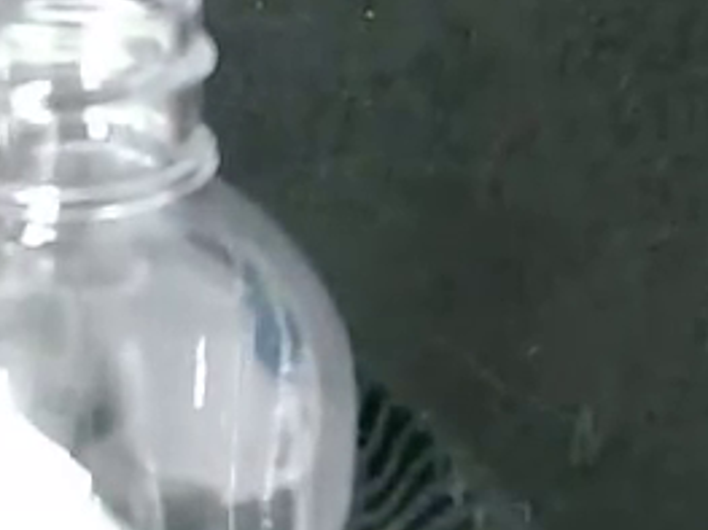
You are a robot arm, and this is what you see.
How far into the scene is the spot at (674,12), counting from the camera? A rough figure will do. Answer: About 16 cm.
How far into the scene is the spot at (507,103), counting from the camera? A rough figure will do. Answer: About 16 cm.
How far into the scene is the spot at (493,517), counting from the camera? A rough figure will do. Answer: About 11 cm.
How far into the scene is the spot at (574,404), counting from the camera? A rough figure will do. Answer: About 16 cm.
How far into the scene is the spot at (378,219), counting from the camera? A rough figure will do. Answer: About 15 cm.
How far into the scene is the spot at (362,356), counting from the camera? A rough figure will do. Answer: About 16 cm.
